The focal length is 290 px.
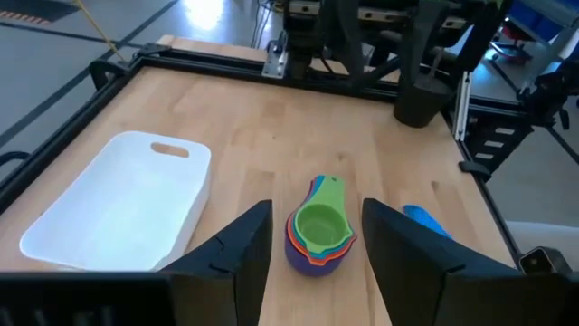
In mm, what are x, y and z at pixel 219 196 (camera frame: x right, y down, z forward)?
(-112, 47, 451)

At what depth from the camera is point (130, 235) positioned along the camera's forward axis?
0.381 m

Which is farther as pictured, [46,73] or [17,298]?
[46,73]

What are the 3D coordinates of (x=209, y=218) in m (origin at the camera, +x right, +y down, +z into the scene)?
(-0.119, 0.076, 0.420)

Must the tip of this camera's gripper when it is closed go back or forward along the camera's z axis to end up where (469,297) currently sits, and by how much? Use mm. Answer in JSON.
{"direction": "back", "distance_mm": 58}

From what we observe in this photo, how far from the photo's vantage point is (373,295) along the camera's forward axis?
0.368 metres

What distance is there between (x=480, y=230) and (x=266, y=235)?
1.606ft

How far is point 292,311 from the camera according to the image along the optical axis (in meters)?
0.344

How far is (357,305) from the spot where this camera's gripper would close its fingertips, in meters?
0.299

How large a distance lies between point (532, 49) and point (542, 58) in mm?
379

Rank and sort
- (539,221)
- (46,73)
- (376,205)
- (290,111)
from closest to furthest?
1. (376,205)
2. (290,111)
3. (539,221)
4. (46,73)

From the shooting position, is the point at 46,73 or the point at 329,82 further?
the point at 46,73

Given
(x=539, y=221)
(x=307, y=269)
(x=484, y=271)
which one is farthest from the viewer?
(x=539, y=221)

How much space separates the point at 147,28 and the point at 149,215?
2.899m

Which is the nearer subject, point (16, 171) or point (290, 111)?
point (16, 171)

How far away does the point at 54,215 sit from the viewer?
0.313m

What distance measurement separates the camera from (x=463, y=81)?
628 mm

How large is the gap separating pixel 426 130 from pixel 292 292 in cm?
47.0

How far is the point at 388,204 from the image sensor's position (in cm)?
47.9

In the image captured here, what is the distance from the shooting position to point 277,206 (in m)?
0.450

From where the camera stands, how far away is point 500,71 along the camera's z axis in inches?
115.84

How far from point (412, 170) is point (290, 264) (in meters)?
0.302

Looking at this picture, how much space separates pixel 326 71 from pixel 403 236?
0.696m

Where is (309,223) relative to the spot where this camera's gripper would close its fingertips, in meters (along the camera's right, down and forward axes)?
(0.013, 0.054, 0.265)

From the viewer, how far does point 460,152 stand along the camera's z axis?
0.602m

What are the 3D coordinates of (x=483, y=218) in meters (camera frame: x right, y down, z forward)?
(0.318, 0.088, 0.482)

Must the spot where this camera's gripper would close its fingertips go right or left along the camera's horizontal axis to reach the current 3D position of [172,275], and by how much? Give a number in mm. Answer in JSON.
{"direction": "left", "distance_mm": 25}
